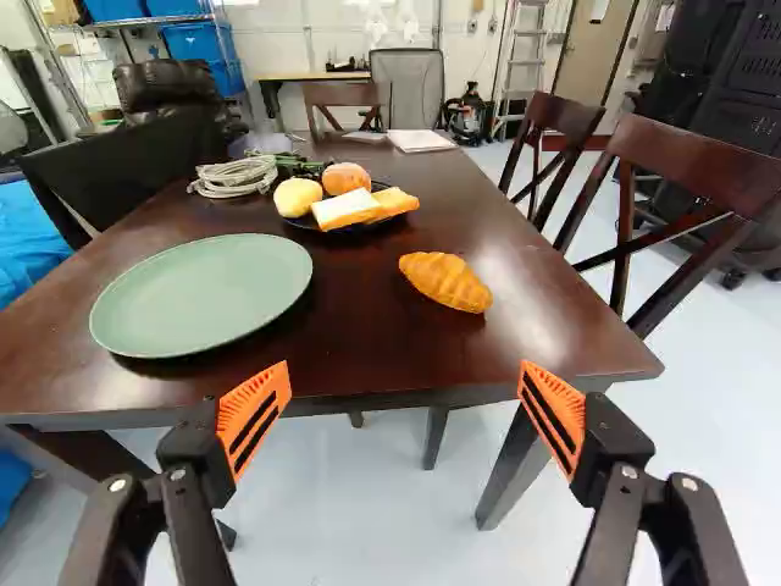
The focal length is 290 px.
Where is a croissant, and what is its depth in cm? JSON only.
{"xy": [448, 282], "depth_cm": 35.1}
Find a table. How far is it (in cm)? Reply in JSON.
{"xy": [377, 348], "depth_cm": 31.4}
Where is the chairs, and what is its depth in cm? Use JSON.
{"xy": [697, 166], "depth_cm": 48.9}
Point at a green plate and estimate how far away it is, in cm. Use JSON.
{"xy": [201, 293], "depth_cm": 37.3}
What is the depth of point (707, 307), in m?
1.417
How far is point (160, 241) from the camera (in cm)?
49.4
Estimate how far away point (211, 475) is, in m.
0.110
